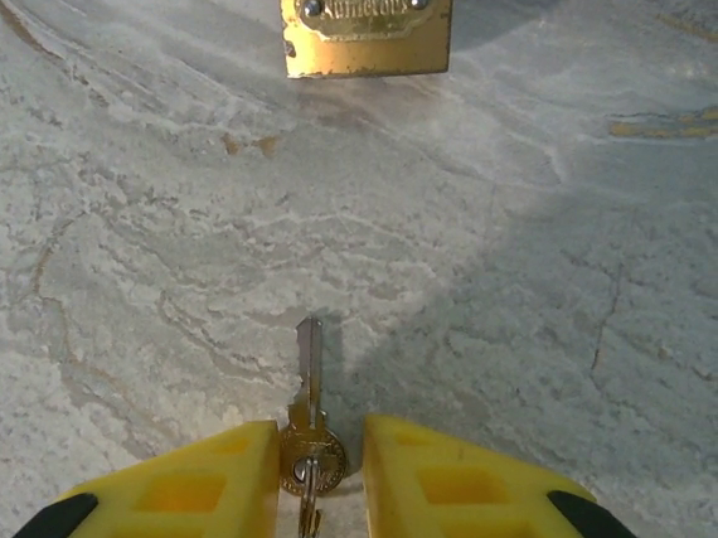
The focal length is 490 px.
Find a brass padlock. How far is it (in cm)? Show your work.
Position in the image: (360, 15)
Opposite edges: (282, 15), (450, 15)
Apparent span = 450 − 282 = 168 px
Physical span ≈ 2.9 cm
Distance = focal length × physical span / apparent span = 490 × 2.9 / 168 = 8.5 cm
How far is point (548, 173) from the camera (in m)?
0.09
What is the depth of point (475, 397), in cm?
9.2
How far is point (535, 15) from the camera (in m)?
0.09
